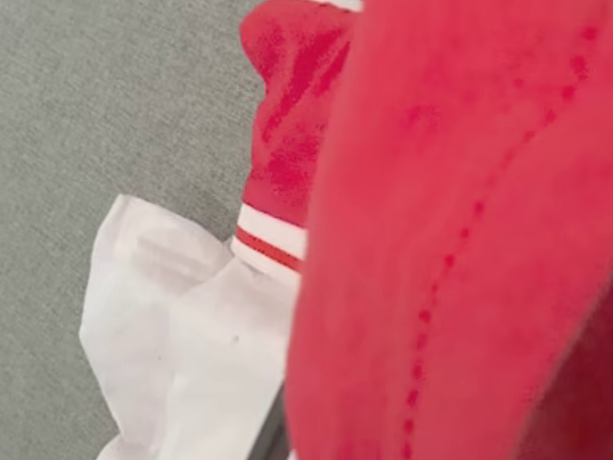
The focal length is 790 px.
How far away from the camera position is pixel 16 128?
31.9 cm

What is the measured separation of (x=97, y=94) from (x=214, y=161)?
0.220ft

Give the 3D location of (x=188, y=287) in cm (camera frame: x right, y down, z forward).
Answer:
(-3.0, 1.5, 20.7)

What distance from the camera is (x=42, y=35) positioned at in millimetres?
322

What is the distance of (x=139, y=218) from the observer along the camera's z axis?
0.220 m

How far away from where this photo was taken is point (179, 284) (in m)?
0.208

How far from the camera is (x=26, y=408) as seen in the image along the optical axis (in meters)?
0.288

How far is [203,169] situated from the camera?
0.850 feet

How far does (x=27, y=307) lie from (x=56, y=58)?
98 mm

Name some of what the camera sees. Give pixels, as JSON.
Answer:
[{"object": "red cloth", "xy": [534, 307]}]

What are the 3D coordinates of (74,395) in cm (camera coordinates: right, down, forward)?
(-7.9, 5.7, 27.4)

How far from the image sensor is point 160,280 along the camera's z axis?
21.0 centimetres

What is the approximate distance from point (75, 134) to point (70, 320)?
7.0 centimetres

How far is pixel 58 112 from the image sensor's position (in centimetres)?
30.6
